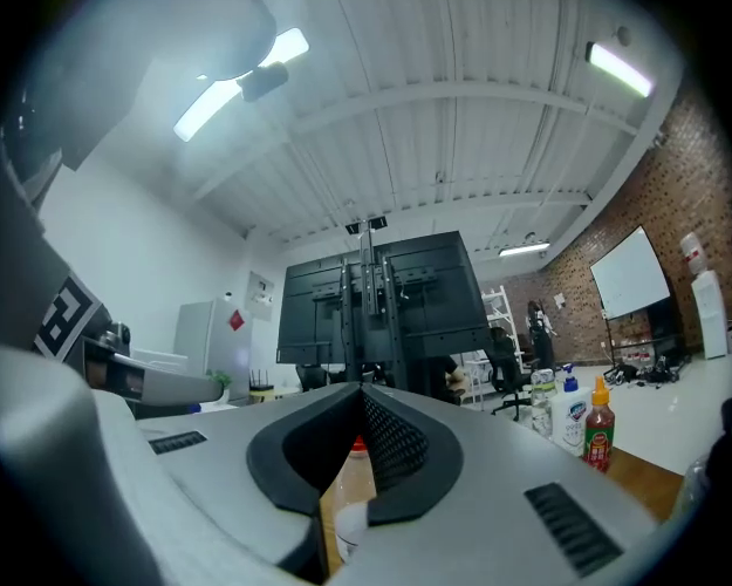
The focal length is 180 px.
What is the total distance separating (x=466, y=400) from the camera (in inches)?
105.95

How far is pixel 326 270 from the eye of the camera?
3.810 ft

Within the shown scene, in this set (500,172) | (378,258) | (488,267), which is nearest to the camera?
(378,258)

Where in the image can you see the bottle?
(348, 486)

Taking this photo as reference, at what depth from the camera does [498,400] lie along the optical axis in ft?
7.38

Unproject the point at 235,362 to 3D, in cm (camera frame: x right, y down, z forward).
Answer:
(-120.7, 65.0, 136.2)

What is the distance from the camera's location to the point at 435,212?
2352 mm

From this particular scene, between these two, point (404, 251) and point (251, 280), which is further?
point (251, 280)

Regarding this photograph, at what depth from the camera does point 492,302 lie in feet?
11.56

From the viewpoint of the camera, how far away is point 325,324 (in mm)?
1013

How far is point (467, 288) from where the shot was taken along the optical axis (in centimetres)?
87.2

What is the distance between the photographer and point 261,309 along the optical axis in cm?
226.1

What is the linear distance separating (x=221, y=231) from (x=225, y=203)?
1.319 ft

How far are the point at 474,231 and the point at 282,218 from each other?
340.4 cm

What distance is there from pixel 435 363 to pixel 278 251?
2.88 metres

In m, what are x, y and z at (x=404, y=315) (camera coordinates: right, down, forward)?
(0.201, 0.119, 0.905)

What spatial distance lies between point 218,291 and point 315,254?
1906 mm

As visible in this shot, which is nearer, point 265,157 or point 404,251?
point 404,251
